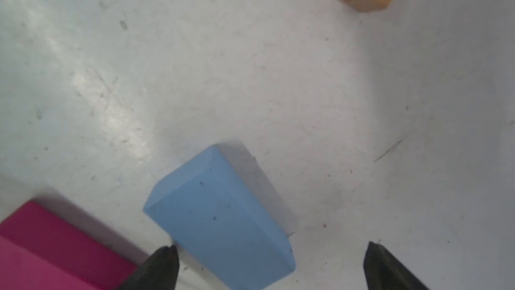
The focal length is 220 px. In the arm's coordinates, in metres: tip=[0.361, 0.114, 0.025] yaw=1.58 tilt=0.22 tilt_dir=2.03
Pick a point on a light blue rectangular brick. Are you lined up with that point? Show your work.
Light blue rectangular brick: at (201, 204)
Spot straight below the gripper: (274, 258)
Offset right in the picture ≈ -0.027 m
Offset up in the picture ≈ 0.032 m
Picture right, in the arm's axes = (cos(yaw), sin(yaw)) = (cos(1.58), sin(1.58)) = (-0.009, 1.000)
Picture up, in the arm's axes = (-sin(yaw), cos(yaw)) = (-1.000, -0.009)
Move = offset right × picture right + offset up × picture up = -0.027 × (-0.009, 1.000) + 0.032 × (-1.000, -0.009) = (-0.032, -0.027) m
New position = tip + move = (0.361, 0.114) + (-0.032, -0.027) = (0.329, 0.087) m
Distance to move = √((-0.032)² + (-0.027)²) = 0.042 m
Lined up (within 0.02 m)? 0.042 ≥ 0.02, so no
